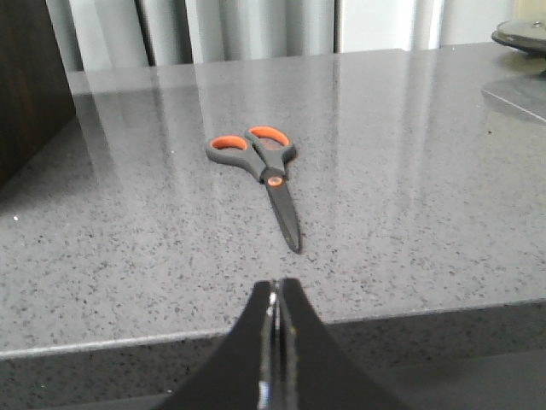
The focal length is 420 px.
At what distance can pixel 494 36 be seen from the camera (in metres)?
0.599

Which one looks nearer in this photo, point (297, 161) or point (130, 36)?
point (297, 161)

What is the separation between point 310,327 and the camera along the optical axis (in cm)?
8.6

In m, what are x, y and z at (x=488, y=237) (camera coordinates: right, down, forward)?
(0.130, 0.026, 0.259)

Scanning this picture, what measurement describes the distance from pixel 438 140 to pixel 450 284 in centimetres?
20.6

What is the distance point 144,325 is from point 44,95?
338 millimetres

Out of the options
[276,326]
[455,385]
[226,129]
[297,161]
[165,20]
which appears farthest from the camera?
[165,20]

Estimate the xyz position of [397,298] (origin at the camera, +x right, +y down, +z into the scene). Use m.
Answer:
(0.063, 0.053, 0.217)

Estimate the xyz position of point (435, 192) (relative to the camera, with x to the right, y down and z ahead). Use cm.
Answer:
(11.8, -0.3, 31.0)

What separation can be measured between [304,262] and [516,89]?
1.417ft

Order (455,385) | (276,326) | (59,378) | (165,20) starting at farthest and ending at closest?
(165,20) → (455,385) → (59,378) → (276,326)

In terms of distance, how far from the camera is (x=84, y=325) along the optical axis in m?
0.212

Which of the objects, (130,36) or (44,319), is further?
(130,36)

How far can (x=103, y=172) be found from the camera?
371 mm

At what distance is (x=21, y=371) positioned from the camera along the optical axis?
0.203 metres

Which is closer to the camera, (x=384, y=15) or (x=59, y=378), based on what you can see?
(x=59, y=378)

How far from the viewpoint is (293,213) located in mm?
283

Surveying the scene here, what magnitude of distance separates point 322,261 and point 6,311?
0.572ft

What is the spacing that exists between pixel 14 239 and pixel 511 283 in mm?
307

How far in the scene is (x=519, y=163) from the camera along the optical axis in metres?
0.345

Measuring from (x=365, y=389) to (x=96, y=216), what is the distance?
280mm

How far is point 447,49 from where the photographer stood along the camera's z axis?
2.470ft

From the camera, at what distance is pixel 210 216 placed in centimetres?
29.8
